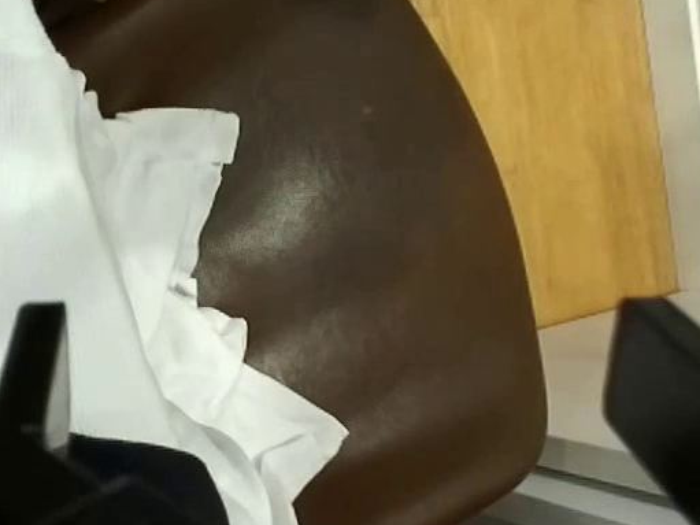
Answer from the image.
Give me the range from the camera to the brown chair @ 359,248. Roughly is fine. 3 feet
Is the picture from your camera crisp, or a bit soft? It is a bit soft, with little fine detail and blurry gripper fingers at the edges.
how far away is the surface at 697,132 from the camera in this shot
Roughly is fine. 6 feet
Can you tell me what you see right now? I see a brown, leather-like chair with crumpled white fabric lying over its left side, a dark piece of material at the lower left, a wood-coloured surface at the upper right, and my black gripper fingers at the edges.
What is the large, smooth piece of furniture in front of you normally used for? It is normally used for sitting on.
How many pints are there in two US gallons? There are 16 pints in two US gallons.
